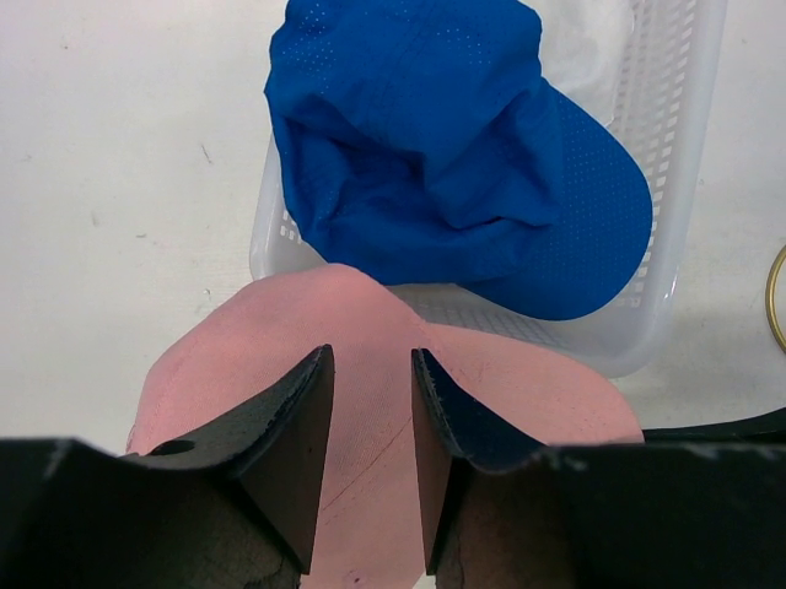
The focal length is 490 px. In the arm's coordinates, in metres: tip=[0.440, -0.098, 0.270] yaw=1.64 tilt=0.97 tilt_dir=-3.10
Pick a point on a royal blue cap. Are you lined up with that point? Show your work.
Royal blue cap: at (437, 165)
Spot straight below the gripper: (375, 352)
Offset right in the picture ≈ 0.028 m
Offset up in the picture ≈ 0.089 m
Picture right, in the arm's axes = (cos(yaw), sin(yaw)) = (cos(1.64), sin(1.64)) = (-0.069, 0.998)
Picture up, in the arm's axes = (-sin(yaw), cos(yaw)) = (-0.998, -0.069)
Move = offset right × picture right + offset up × picture up = 0.028 × (-0.069, 0.998) + 0.089 × (-0.998, -0.069) = (-0.091, 0.022) m
Goal = tip + move = (0.440, -0.098) + (-0.091, 0.022) = (0.349, -0.076) m
Distance to move = √((-0.091)² + 0.022²) = 0.094 m
Lined up (within 0.02 m)? 0.094 ≥ 0.02, so no
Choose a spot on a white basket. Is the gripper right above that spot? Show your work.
White basket: at (669, 66)
Spot straight below the gripper: (375, 352)
Offset right in the picture ≈ 0.200 m
Offset up in the picture ≈ 0.195 m
Picture right, in the arm's axes = (cos(yaw), sin(yaw)) = (cos(1.64), sin(1.64)) = (-0.069, 0.998)
Picture up, in the arm's axes = (-sin(yaw), cos(yaw)) = (-0.998, -0.069)
Move = offset right × picture right + offset up × picture up = 0.200 × (-0.069, 0.998) + 0.195 × (-0.998, -0.069) = (-0.208, 0.186) m
Goal = tip + move = (0.440, -0.098) + (-0.208, 0.186) = (0.232, 0.088) m
Distance to move = √((-0.208)² + 0.186²) = 0.279 m
Lined up (within 0.02 m)? 0.279 ≥ 0.02, so no
